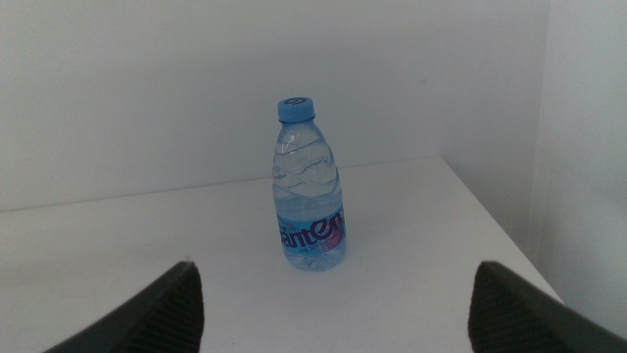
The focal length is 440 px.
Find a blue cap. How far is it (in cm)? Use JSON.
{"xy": [295, 107], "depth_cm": 37.5}
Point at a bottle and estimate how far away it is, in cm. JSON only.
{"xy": [306, 186], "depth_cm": 39.5}
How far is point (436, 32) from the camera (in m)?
0.582
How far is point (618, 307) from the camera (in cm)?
50.9
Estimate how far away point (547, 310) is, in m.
0.088
